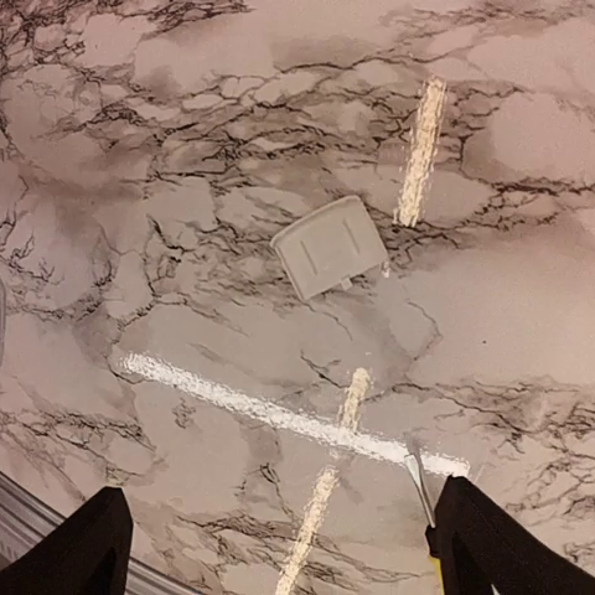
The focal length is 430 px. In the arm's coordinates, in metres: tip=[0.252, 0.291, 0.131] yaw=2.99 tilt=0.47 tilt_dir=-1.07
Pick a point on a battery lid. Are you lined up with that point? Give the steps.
Battery lid: at (332, 244)
Spot straight below the gripper: (352, 375)
Gap right in the image ≈ -0.010 m
Gap up in the image ≈ 0.064 m
Image right, in the arm's axes = (cos(yaw), sin(yaw)) = (cos(2.99), sin(2.99)) = (-0.989, 0.151)
Image up, in the arm's axes = (-sin(yaw), cos(yaw)) = (-0.151, -0.989)
Move = gap right × image right + gap up × image up = -0.010 × (-0.989, 0.151) + 0.064 × (-0.151, -0.989) = (0.000, -0.065) m
New position = tip + move = (0.252, 0.291) + (0.000, -0.065) = (0.252, 0.226) m
Distance to move = √(0.000² + (-0.065)²) = 0.065 m
Lined up (within 0.02 m)? 0.065 ≥ 0.02, so no
